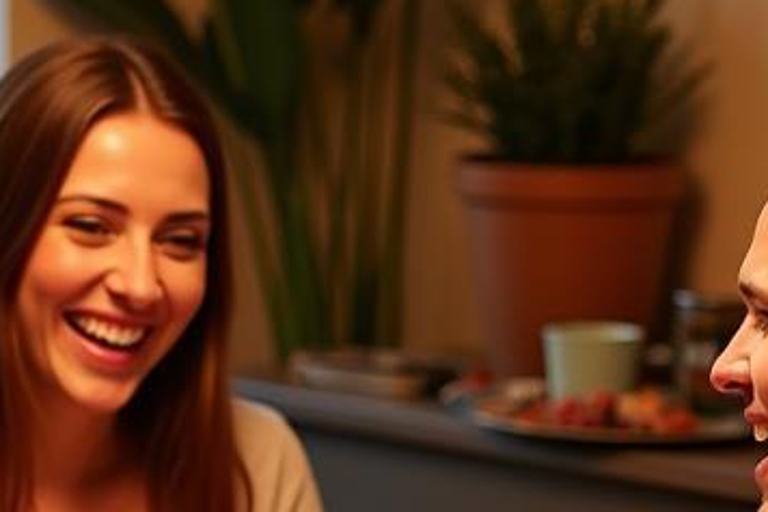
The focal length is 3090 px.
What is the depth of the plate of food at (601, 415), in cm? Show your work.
Endpoints: (469, 415), (743, 415)
True size: about 32.4 cm
Size in the image = 743 - 469 = 274 px
Distance from the camera = focal length * true size / size in the image = 3090 * 32.4 / 274 = 365.4 cm
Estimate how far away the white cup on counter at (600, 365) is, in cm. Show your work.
Endpoints: (542, 354), (643, 354)
True size: about 12.3 cm
Size in the image = 643 - 542 = 101 px
Distance from the camera = focal length * true size / size in the image = 3090 * 12.3 / 101 = 376.3 cm
